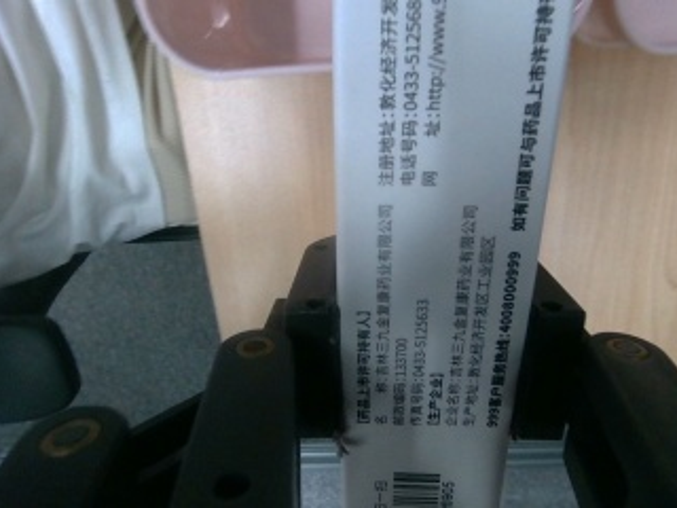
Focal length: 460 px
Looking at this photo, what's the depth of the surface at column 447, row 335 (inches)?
That's 2.9 inches.
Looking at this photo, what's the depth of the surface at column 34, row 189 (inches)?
That's 13.4 inches.
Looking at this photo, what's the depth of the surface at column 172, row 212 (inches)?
That's 15.5 inches.
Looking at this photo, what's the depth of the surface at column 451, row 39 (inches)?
That's 2.3 inches.
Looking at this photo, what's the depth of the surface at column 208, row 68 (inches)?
That's 7.0 inches.
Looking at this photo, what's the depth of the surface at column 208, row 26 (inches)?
That's 7.6 inches.
